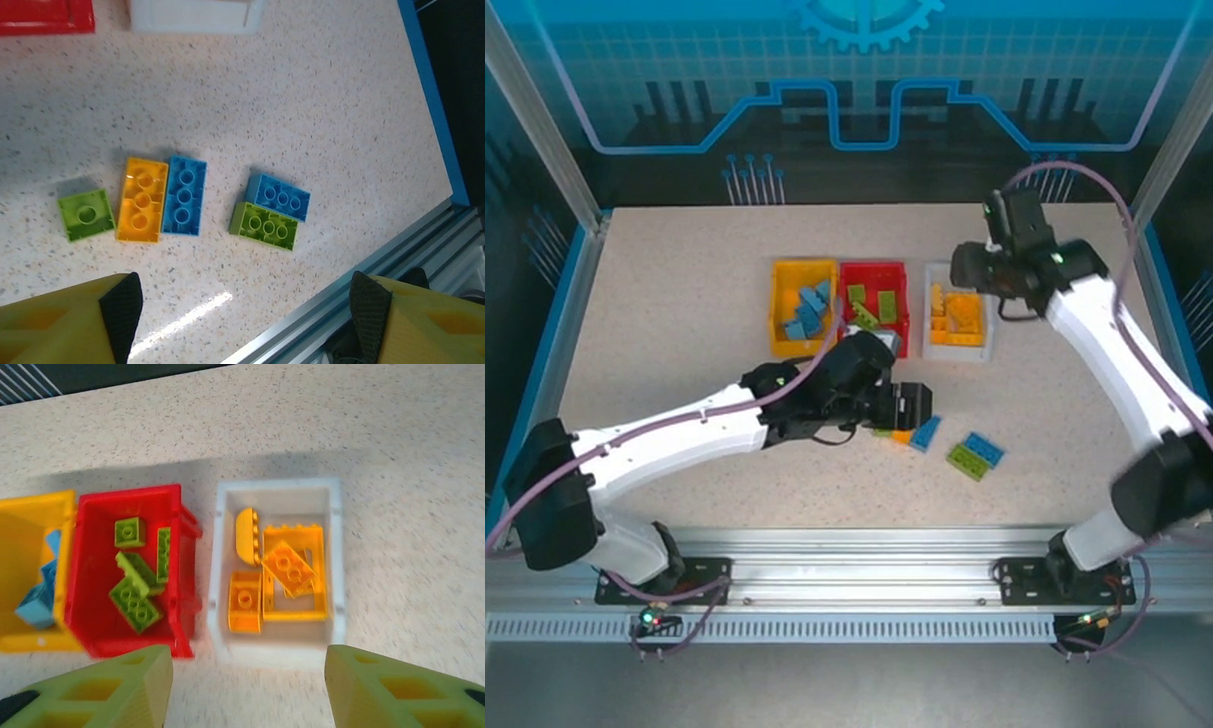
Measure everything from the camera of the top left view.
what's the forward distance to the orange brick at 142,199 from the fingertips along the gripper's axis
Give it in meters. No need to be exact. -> 0.13
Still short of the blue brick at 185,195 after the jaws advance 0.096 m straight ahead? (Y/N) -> Y
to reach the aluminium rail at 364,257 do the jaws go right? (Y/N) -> Y
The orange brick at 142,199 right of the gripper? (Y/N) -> N
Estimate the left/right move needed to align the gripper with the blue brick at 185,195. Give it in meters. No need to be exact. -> 0.05 left
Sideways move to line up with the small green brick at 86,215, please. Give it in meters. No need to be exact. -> 0.11 left
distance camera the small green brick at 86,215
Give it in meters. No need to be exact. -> 0.21
